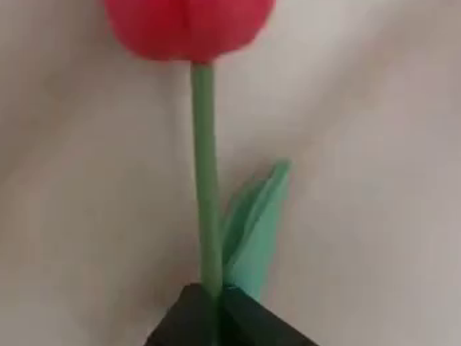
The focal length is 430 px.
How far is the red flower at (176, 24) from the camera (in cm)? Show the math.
True size: about 3.0 cm
Opposite edges: (111, 24), (263, 24)
Size in the image = 263 - 111 = 152 px
Depth = focal length * true size / size in the image = 430 * 3.0 / 152 = 8.5 cm
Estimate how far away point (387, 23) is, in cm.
10.2
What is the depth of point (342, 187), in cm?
11.0
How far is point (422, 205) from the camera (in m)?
0.116
